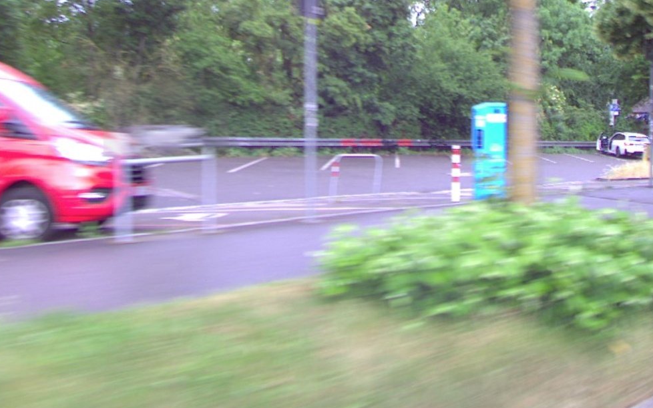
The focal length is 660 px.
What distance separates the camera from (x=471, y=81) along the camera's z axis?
31.3 metres

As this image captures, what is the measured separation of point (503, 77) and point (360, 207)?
76.1 feet

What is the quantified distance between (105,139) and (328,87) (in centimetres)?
2031

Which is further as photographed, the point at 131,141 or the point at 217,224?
the point at 217,224

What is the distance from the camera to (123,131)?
714 centimetres

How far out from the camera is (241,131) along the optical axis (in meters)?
25.5

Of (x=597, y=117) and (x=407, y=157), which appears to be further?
(x=597, y=117)

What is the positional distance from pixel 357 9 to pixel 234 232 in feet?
89.8

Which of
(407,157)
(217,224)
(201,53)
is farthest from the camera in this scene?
(407,157)

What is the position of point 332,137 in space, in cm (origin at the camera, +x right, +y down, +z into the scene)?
(25, -270, 2773)

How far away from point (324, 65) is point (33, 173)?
831 inches

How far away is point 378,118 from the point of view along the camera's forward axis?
98.9 feet

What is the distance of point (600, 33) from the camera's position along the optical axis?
16.0 metres

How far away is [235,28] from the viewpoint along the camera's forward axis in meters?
29.6

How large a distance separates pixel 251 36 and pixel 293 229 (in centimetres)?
1810

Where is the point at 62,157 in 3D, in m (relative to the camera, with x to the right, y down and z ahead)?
(-2.94, -0.51, 7.44)

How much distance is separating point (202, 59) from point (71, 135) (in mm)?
17251

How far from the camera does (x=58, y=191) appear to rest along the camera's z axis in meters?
7.38

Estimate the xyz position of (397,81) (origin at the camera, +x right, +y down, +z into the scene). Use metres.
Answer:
(3.49, -5.77, 32.00)

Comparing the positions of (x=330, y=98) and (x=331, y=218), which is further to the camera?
(x=330, y=98)

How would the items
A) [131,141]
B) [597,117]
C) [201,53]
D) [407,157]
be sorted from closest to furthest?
[131,141] → [201,53] → [407,157] → [597,117]

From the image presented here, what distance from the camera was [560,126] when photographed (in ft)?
130

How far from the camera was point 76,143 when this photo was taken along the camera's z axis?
7490 mm
